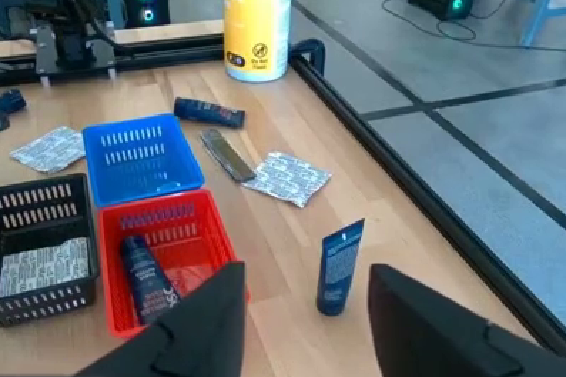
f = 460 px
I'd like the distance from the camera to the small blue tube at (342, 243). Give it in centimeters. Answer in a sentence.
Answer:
I'd estimate 38.3 centimetres.
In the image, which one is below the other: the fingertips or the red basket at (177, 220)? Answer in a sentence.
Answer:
The fingertips appear below the red basket at (177, 220) in the image.
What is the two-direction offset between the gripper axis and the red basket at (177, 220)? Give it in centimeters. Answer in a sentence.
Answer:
The sideways and vertical offset from the gripper's axis to the red basket at (177, 220) is 10.7 centimetres left and 13.1 centimetres down.
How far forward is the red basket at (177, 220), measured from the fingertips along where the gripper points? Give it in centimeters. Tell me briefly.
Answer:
35.2 centimetres more.
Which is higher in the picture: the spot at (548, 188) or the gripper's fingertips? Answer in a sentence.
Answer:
In the picture, the spot at (548, 188) appears higher than the gripper's fingertips.
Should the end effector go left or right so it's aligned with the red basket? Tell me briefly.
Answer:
My answer: left.
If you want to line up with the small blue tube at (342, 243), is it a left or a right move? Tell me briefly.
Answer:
Right, judging by the image.
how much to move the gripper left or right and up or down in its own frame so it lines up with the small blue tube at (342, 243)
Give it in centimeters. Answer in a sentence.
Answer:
The gripper should go 5.0 centimetres right and 10.9 centimetres down.
